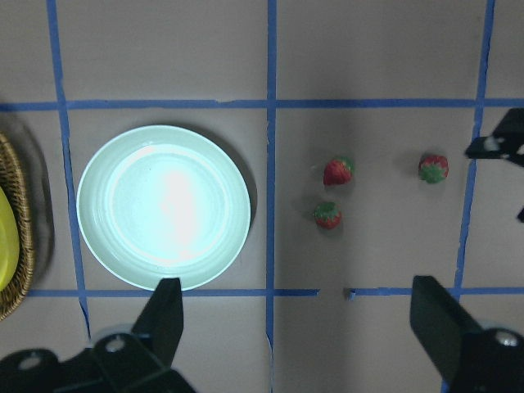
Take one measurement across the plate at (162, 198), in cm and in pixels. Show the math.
True size ≈ 19.7 cm
Edge pixels: (77, 207), (249, 207)
Size in the image = 249 − 77 = 172 px
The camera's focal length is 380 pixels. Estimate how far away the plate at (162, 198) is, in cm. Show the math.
Depth = focal length × true size ÷ size in the image = 380 × 19.7 ÷ 172 = 43.5 cm
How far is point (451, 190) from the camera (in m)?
0.461
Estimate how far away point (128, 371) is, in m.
0.087
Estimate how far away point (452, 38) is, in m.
0.422
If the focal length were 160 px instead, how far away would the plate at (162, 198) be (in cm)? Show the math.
Depth = focal length × true size ÷ size in the image = 160 × 19.7 ÷ 172 = 18.3 cm
